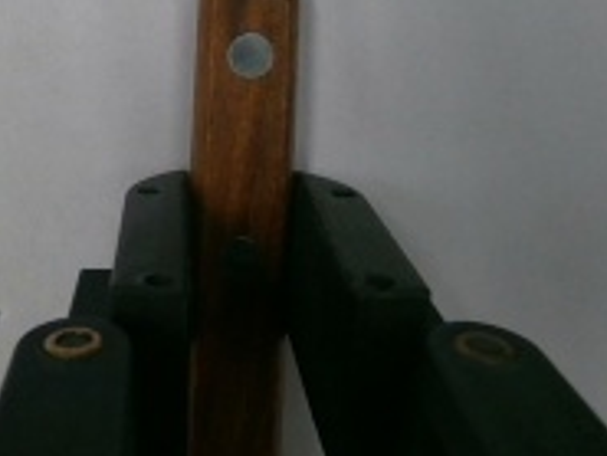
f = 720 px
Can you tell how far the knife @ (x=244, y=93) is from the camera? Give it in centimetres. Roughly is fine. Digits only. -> 9
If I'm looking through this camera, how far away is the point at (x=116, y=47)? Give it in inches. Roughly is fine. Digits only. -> 4
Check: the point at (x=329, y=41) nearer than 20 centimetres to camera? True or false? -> True.
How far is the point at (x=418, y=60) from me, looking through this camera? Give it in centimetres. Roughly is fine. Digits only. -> 11
